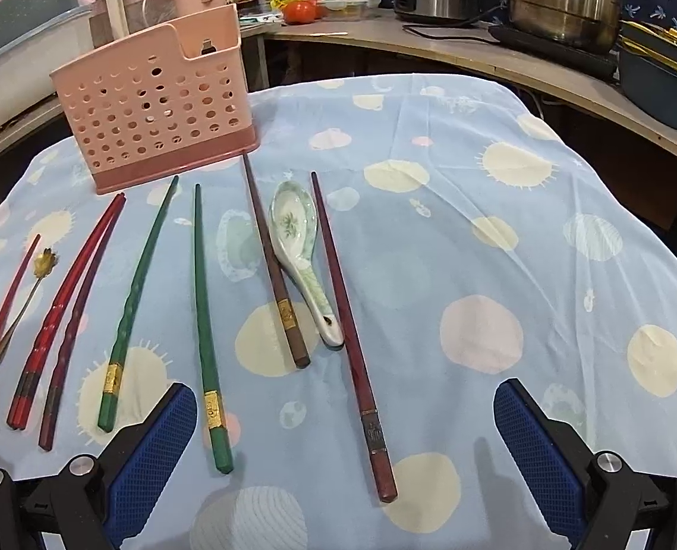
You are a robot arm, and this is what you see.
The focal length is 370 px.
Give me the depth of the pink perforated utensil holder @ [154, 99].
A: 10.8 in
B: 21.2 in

A: 10.8 in

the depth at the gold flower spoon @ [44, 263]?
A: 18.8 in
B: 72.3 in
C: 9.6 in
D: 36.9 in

C: 9.6 in

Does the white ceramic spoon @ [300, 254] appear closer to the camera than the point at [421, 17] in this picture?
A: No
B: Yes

B: Yes

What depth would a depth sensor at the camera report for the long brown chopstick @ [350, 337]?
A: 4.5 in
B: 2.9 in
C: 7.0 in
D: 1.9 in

C: 7.0 in

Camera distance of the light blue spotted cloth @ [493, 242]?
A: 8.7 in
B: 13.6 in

A: 8.7 in

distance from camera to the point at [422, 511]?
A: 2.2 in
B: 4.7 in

B: 4.7 in

